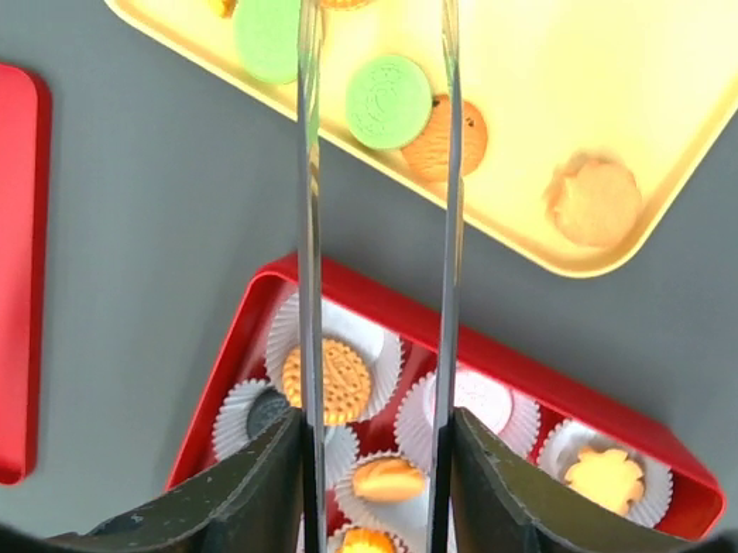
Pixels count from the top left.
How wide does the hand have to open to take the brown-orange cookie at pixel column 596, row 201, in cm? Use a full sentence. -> The width of the brown-orange cookie at pixel column 596, row 201 is 4.2 cm.
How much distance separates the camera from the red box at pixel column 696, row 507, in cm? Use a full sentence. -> Looking through the camera, the red box at pixel column 696, row 507 is about 27.7 cm away.
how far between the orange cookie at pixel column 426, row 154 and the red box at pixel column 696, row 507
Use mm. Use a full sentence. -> A string stretched from the orange cookie at pixel column 426, row 154 to the red box at pixel column 696, row 507 would measure 224 mm.
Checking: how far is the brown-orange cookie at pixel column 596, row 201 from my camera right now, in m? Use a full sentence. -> In camera coordinates, the brown-orange cookie at pixel column 596, row 201 has a depth of 0.268 m.
